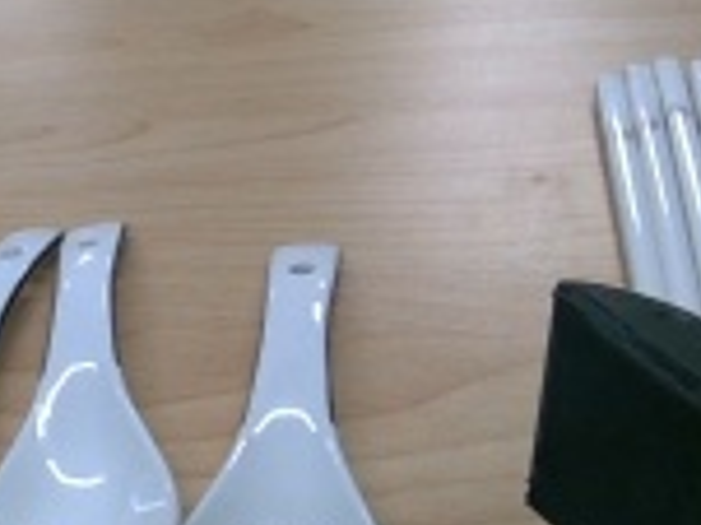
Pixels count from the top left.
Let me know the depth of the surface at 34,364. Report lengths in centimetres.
23.7 cm.
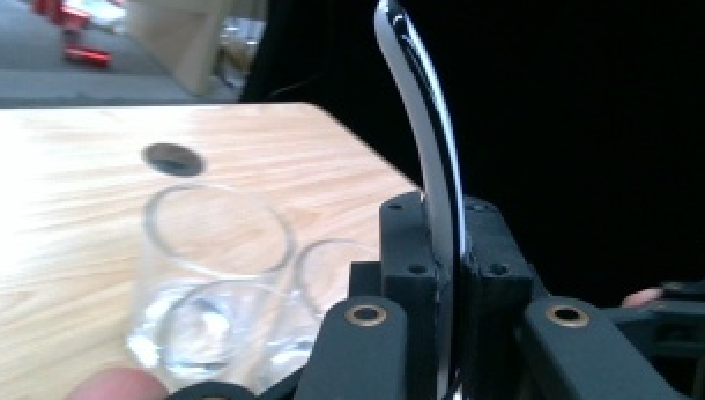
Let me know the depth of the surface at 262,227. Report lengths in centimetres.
28.5 cm.
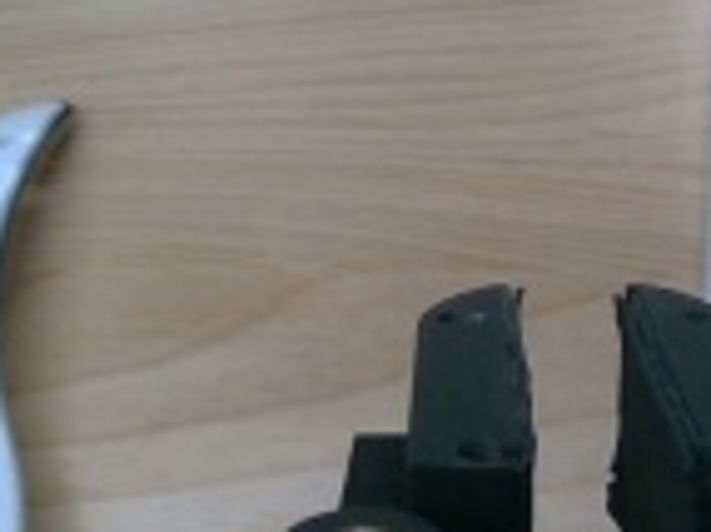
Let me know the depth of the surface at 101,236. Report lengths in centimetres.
20.6 cm.
